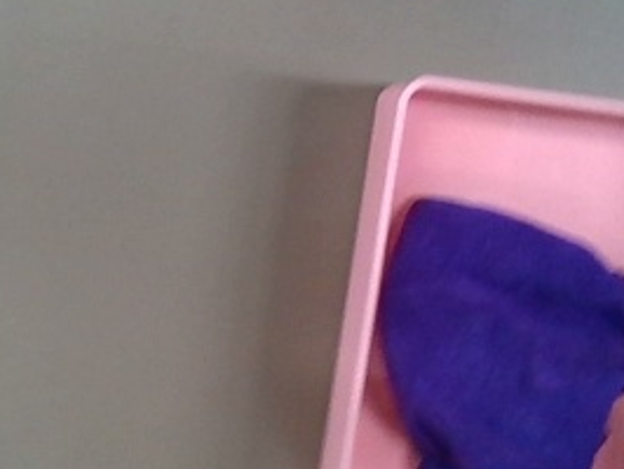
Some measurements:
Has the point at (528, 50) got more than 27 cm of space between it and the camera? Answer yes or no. yes
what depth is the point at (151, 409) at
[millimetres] The camera is 591 mm from the point at (151, 409).
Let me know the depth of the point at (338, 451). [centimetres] That's 53 cm.
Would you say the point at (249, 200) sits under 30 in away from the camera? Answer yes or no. yes
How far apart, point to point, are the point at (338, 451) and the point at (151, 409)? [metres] Approximately 0.14 m.
